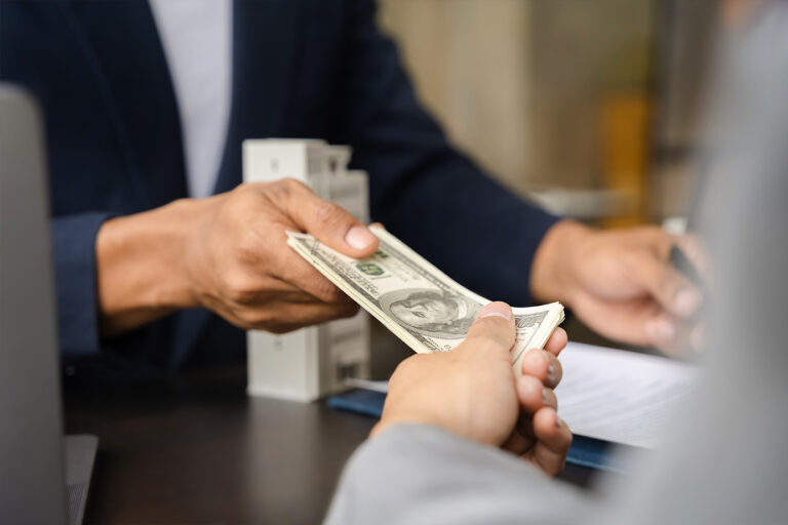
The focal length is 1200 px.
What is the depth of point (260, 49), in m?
0.980
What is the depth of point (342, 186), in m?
0.841
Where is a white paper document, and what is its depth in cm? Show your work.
Location: (613, 392)
Edge pixels: (345, 382), (683, 395)
Size in the image = √((683 − 345)² + (395 − 382)²) = 338 px
Physical size ≈ 22.0 cm
Depth = focal length × physical size / size in the image = 1200 × 22.0 / 338 = 78.1 cm
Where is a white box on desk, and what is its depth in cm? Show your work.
Location: (329, 340)
Edge pixels: (309, 142), (309, 400)
Size in the image = 400 − 142 = 258 px
Physical size ≈ 17.9 cm
Depth = focal length × physical size / size in the image = 1200 × 17.9 / 258 = 83.3 cm
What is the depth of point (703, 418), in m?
0.457
